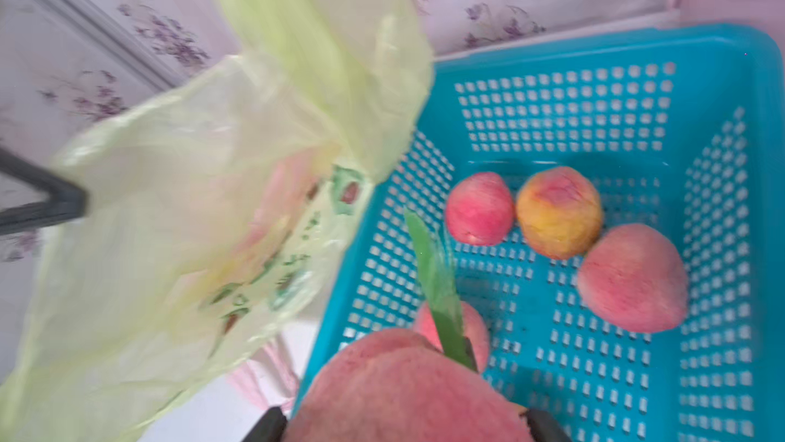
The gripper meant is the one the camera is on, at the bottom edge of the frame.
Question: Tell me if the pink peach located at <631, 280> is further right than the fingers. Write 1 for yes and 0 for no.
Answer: 1

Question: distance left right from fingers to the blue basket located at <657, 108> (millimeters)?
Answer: 196 millimetres to the right

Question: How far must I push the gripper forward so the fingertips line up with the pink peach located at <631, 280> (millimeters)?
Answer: 137 millimetres

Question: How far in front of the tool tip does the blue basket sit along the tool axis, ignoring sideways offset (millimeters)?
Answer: 233 millimetres

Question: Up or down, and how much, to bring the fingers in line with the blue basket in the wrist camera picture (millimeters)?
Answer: 32 millimetres up

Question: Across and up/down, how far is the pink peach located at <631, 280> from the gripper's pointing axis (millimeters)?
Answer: 147 millimetres to the right / 52 millimetres down

